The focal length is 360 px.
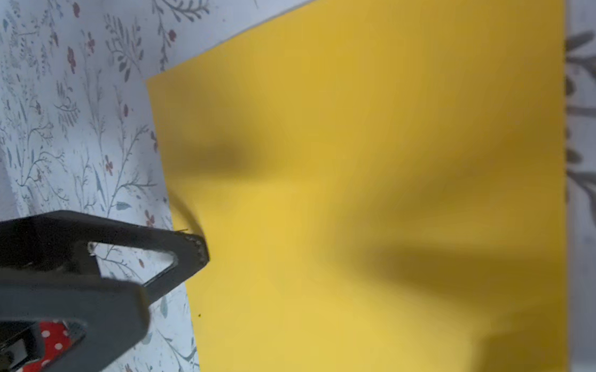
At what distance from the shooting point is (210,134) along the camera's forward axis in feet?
0.564

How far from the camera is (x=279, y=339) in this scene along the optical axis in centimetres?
16.1

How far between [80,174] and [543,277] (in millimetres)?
347

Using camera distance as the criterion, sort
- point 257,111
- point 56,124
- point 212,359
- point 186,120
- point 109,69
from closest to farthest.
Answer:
point 257,111 → point 186,120 → point 212,359 → point 109,69 → point 56,124

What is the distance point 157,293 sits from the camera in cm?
19.2

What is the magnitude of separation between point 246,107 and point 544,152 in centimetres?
10.8

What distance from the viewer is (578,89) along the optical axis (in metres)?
0.066

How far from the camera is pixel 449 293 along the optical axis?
0.096 m

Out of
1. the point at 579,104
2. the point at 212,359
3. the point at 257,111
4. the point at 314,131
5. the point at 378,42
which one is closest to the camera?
the point at 579,104

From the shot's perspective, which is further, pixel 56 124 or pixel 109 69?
pixel 56 124

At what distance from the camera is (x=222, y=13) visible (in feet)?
0.490

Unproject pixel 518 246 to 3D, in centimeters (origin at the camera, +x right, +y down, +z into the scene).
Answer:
(5.4, 1.4, 8.0)

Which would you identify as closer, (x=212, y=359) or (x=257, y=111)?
(x=257, y=111)

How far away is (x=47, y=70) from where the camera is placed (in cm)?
33.9

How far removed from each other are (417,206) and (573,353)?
0.164 ft

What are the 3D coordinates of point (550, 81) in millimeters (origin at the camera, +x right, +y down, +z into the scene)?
(54, -21, 70)

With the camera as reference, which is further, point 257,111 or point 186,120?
point 186,120

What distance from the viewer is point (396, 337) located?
112 mm

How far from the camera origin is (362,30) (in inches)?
4.05

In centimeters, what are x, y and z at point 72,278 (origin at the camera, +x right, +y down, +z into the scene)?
(-6.2, 2.4, 11.0)

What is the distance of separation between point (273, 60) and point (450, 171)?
2.95 inches

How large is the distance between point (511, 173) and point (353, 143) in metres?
0.048

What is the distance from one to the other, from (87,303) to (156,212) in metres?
0.128
